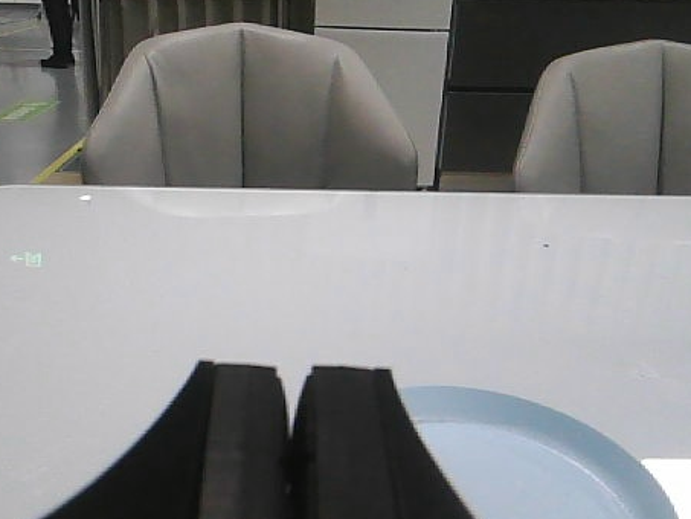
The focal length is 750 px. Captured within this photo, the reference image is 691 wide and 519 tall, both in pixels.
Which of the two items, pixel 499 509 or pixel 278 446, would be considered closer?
pixel 278 446

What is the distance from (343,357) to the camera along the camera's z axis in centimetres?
53.3

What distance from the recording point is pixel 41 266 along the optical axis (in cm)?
66.2

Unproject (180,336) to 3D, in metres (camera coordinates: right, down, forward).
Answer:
(-0.122, 0.057, 0.549)

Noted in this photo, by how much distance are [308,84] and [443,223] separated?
1.407ft

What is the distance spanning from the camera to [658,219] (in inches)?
34.01

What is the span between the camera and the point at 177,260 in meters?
0.692

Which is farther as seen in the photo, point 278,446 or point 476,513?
point 476,513

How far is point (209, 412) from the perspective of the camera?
98mm

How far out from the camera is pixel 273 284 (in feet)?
2.120

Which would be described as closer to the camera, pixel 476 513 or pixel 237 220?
pixel 476 513

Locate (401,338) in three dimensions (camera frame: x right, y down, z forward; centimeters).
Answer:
(4.2, 5.9, 56.7)

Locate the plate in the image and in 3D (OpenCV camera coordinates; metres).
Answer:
(638, 506), at (0.151, 0.127, 0.402)

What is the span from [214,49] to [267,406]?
3.642ft

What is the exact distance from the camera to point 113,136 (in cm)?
104.3

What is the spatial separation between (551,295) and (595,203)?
0.301 metres

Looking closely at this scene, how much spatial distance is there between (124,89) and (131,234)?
41.6cm

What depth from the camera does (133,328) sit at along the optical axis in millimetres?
558
